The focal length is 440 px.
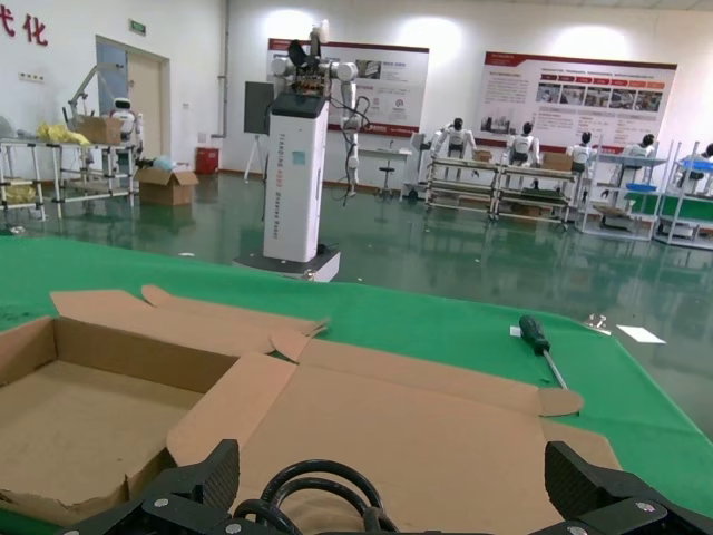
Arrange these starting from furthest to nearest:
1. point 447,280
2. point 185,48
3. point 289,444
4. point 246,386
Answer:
point 185,48
point 447,280
point 246,386
point 289,444

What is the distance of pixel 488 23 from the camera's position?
6.108 meters

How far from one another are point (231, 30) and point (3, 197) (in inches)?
177.09

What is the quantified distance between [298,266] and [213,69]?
222.49 inches

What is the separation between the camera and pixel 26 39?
4513mm

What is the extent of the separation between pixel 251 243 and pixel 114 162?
7.999 feet

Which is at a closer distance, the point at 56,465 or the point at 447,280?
the point at 56,465

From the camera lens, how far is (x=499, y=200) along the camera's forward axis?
618.3 centimetres

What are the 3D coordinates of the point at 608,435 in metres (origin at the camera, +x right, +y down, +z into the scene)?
(0.266, 0.175, 0.459)

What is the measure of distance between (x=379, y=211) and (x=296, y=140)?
3414 millimetres

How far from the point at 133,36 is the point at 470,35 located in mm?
4561

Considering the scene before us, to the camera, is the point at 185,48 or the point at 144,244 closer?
the point at 144,244

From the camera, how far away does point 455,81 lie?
6351 mm

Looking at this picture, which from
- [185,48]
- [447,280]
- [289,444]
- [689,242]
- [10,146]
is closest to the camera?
[289,444]

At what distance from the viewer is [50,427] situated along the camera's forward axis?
384 mm

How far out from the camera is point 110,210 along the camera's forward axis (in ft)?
15.029

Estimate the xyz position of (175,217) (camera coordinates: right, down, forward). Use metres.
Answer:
(-1.920, -0.547, 4.553)

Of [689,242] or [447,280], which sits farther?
[689,242]

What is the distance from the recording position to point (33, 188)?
3930 mm

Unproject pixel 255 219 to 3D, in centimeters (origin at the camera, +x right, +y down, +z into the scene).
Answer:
(-114.8, -56.9, 486.0)

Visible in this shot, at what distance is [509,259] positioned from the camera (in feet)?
13.946

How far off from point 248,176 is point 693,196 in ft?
20.064

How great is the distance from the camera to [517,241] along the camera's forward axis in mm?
4971
